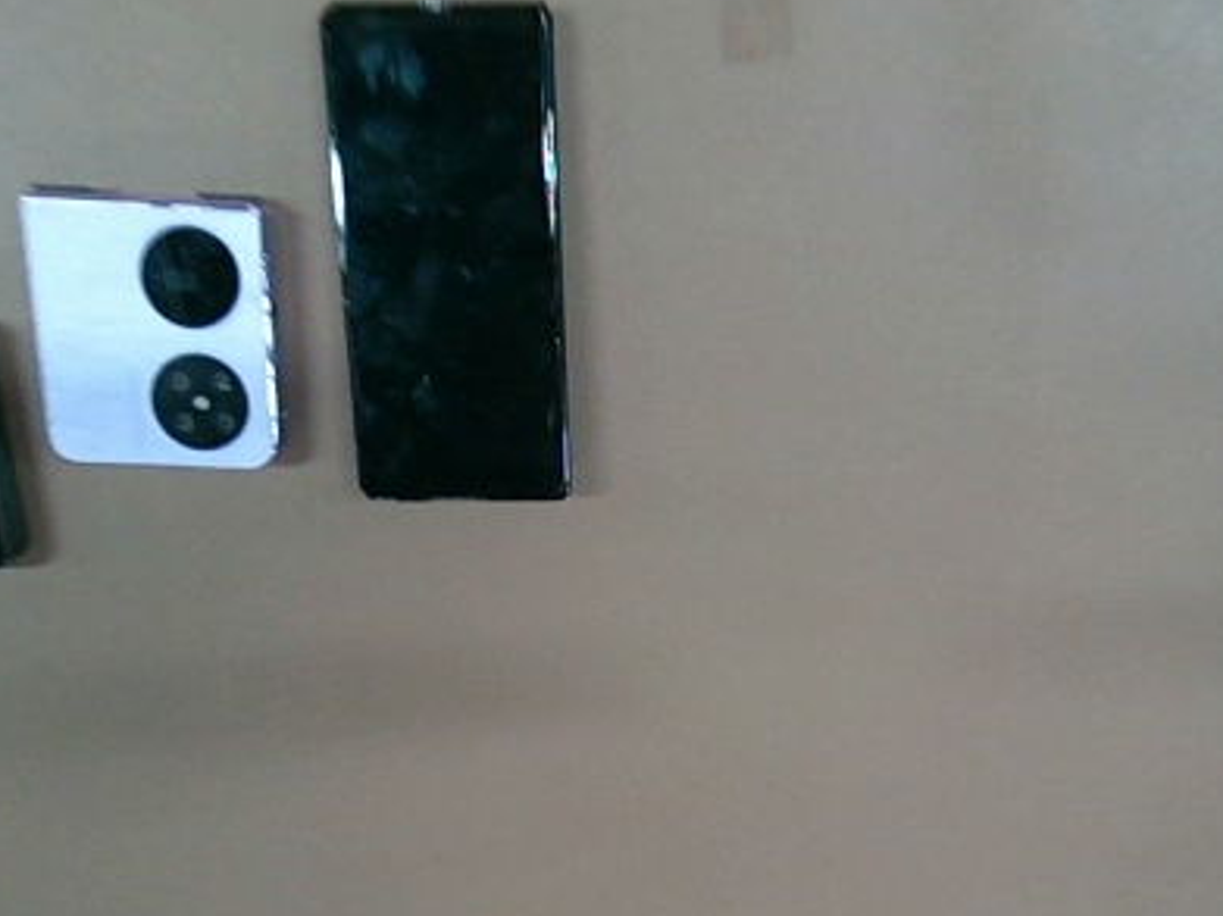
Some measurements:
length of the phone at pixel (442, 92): 0.15 m
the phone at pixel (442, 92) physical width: 0.07 m
